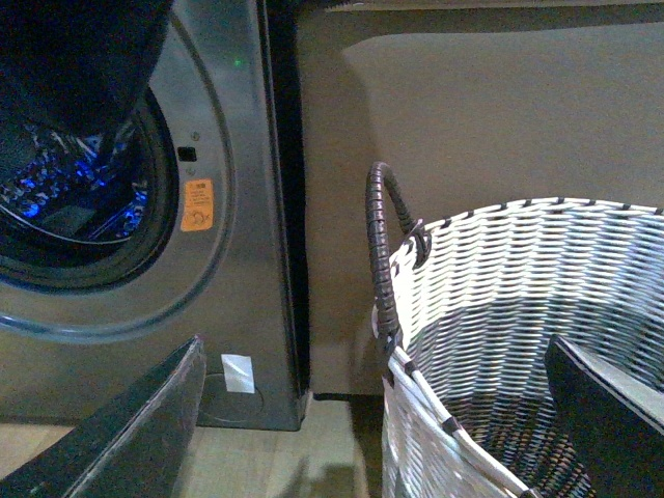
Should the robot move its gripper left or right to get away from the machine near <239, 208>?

right

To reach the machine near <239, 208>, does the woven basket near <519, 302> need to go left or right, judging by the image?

left

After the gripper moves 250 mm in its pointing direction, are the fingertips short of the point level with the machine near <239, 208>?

yes

